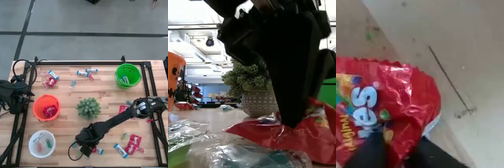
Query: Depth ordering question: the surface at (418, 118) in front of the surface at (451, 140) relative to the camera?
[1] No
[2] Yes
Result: 2
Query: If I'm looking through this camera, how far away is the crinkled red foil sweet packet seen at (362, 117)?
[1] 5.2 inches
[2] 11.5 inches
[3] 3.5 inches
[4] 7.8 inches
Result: 3
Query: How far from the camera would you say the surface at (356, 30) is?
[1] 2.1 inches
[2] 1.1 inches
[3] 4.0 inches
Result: 3
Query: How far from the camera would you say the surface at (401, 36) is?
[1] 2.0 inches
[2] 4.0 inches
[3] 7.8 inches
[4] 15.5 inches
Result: 2
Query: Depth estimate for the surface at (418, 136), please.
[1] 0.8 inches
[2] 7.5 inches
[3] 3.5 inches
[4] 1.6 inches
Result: 3
